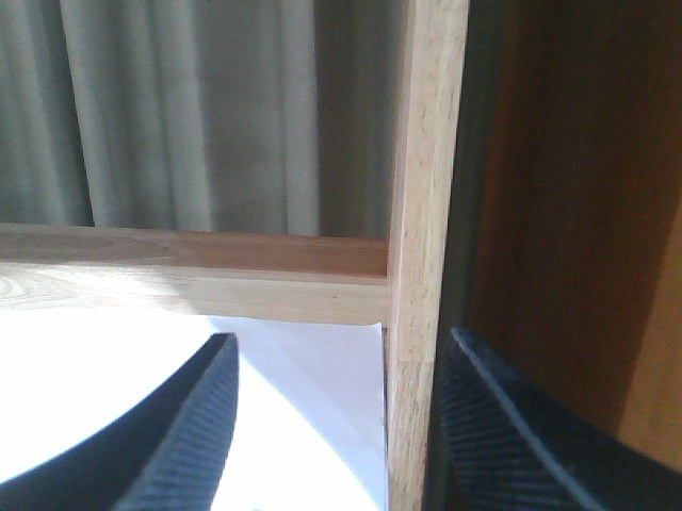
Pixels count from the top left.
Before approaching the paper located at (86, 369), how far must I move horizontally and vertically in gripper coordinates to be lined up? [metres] 0.165 meters to the left, then 0.137 meters down.
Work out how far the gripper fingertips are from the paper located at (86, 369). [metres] Approx. 0.292 meters.
